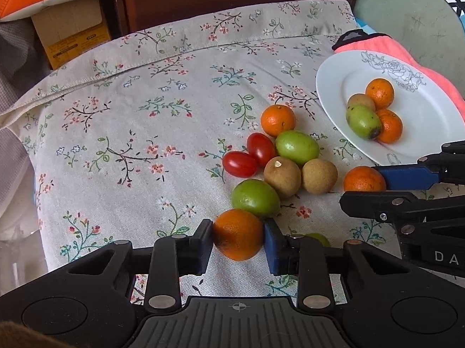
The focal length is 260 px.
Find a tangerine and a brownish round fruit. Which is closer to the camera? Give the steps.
Tangerine: pixel (380, 90), depth ~ 23.8 cm
Brownish round fruit: pixel (319, 173), depth ~ 18.4 cm
Compare the depths: 18.4 < 23.8
Closer: brownish round fruit
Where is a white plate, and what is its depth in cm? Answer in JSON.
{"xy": [433, 122], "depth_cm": 25.3}
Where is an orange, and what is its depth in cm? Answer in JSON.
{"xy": [236, 230], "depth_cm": 13.9}
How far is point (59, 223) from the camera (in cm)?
17.1
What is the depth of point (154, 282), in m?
0.070
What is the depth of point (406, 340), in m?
0.041
